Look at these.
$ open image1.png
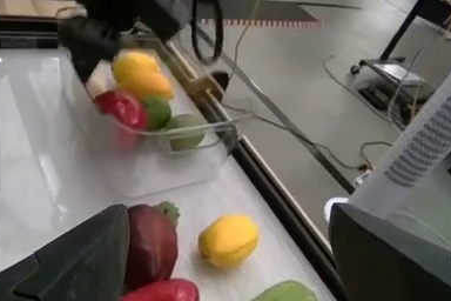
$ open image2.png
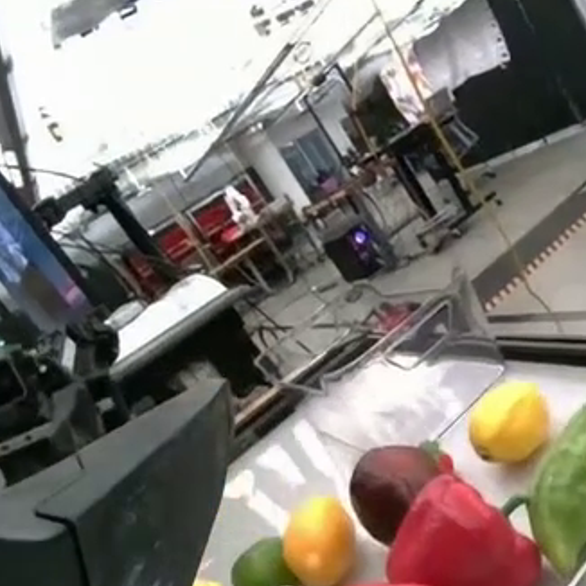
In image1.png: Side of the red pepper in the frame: left.
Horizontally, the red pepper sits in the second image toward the right.
